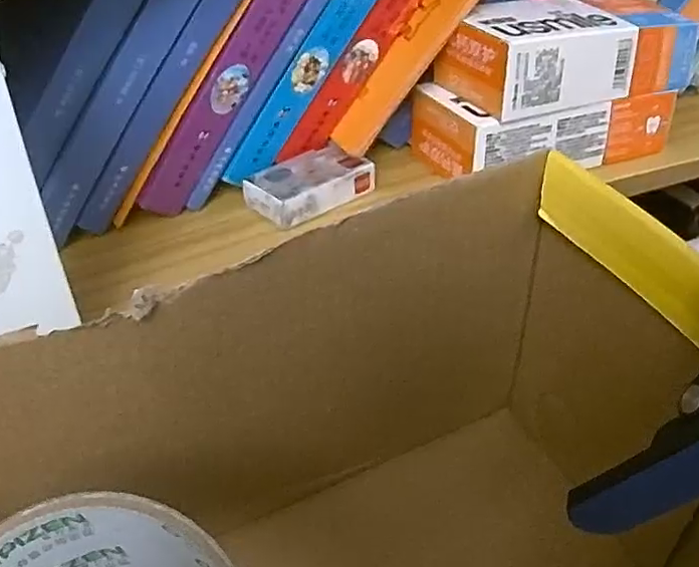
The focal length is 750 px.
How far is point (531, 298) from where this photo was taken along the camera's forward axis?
26.2 cm

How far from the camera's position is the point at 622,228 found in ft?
0.687

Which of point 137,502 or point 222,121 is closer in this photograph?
point 137,502

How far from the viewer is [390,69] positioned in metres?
0.351

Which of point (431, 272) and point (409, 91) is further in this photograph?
point (409, 91)

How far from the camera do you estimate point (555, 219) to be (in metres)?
0.231

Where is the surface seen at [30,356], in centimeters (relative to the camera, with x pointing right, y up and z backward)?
(-7.8, -1.6, -17.1)

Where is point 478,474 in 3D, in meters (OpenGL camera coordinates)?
(0.050, -0.072, -0.277)

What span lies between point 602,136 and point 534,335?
6.15 inches

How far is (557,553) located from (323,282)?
132 mm

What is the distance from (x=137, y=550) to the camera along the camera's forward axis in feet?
0.521

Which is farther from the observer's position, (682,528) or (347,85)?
(347,85)

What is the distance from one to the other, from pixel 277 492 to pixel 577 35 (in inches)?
9.57

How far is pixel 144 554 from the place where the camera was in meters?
0.159

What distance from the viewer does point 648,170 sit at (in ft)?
1.279

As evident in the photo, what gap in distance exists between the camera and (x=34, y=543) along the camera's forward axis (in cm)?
15.4

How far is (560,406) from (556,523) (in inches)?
1.69

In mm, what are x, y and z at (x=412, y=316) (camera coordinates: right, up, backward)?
(20, -10, -237)

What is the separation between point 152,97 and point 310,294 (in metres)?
0.150

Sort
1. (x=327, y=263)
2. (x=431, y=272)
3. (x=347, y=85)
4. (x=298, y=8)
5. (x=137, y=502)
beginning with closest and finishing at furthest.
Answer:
(x=137, y=502)
(x=327, y=263)
(x=431, y=272)
(x=298, y=8)
(x=347, y=85)

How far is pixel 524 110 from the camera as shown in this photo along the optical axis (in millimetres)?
333

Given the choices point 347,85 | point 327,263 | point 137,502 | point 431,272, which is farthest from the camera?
point 347,85

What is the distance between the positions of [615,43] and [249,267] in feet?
0.801
